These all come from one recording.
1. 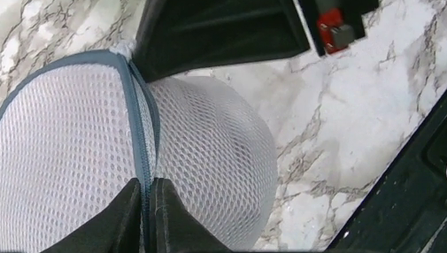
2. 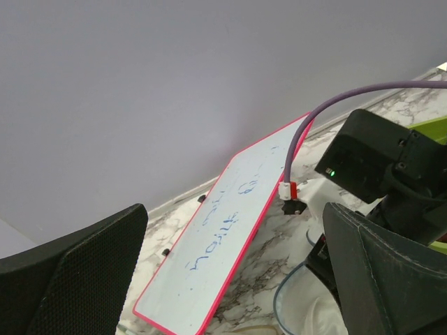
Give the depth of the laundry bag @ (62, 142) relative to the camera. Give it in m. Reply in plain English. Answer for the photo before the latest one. I'd say 0.169 m.
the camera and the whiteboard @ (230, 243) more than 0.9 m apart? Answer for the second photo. No.
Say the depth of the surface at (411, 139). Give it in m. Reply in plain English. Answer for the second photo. It's roughly 0.227 m from the lens.
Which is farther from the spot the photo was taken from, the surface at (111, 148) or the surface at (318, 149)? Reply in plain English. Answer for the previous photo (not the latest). Farther: the surface at (318, 149)
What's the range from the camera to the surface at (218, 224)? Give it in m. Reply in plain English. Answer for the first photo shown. Looks like 0.177 m.
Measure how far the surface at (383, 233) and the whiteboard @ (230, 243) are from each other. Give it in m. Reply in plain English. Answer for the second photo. About 0.349 m apart.
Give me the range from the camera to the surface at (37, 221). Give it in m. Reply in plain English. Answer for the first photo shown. I'd say 0.163 m.
